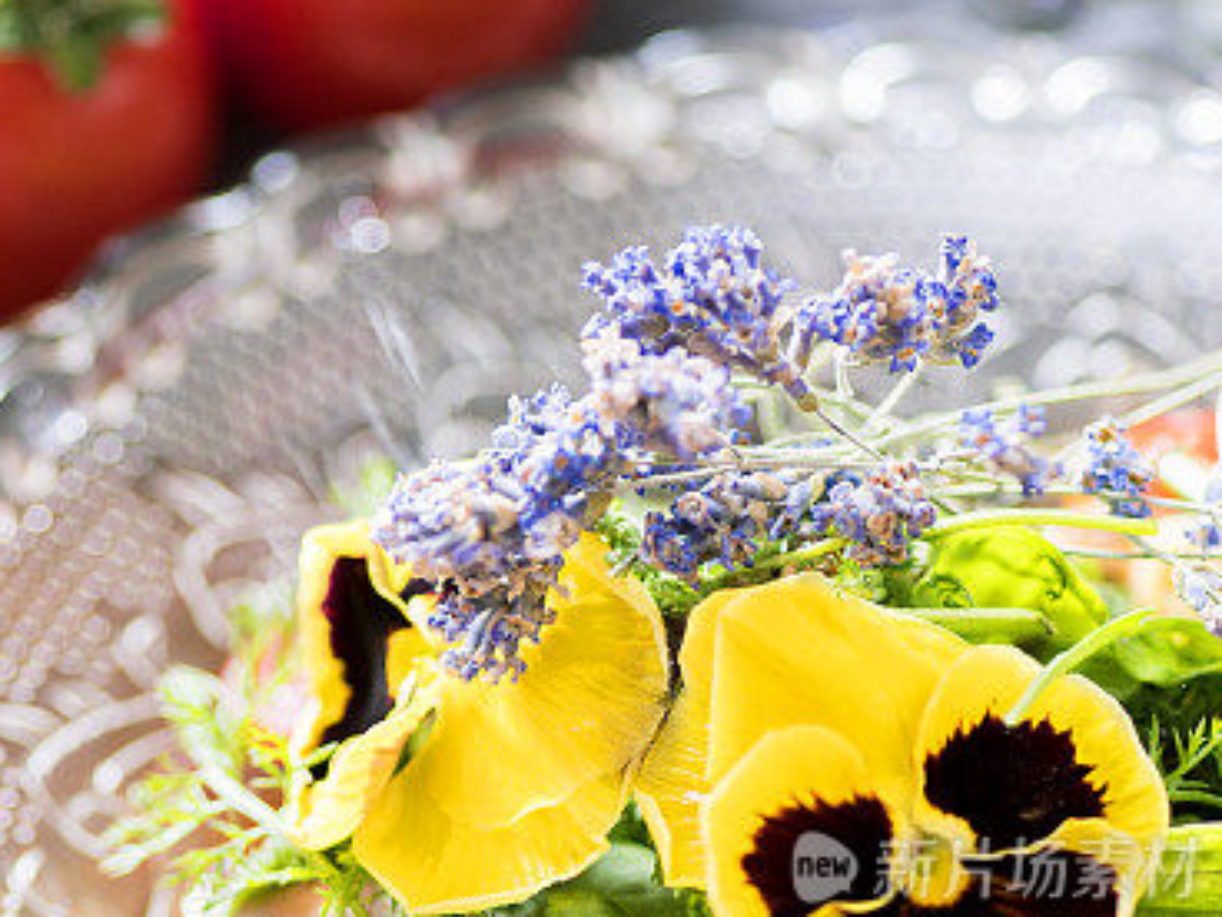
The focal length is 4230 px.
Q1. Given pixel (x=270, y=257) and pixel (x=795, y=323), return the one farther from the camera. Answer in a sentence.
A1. Pixel (x=270, y=257) is the farther one.

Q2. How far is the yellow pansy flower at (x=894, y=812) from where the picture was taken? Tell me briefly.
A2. Close to 13.5 inches.

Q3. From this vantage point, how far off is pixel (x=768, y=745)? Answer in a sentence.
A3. The camera is 13.2 inches from pixel (x=768, y=745).

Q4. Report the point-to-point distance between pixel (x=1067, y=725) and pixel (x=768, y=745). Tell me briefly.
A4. Straight line: 1.0 inches.

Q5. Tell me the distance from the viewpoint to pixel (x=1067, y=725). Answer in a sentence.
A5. It's roughly 13.4 inches from the lens.

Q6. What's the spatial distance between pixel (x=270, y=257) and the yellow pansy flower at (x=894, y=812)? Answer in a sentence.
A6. That's roughly 5.8 inches.

